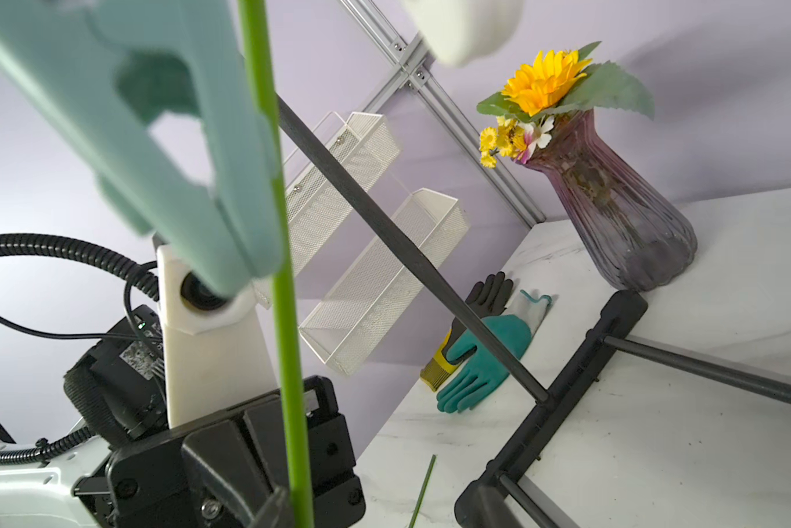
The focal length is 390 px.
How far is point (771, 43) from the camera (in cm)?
36.0
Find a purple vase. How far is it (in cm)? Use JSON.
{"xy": [635, 232], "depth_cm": 43.4}
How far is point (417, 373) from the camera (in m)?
0.784
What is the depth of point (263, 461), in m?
0.143
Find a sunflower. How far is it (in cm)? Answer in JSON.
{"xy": [542, 82], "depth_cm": 34.9}
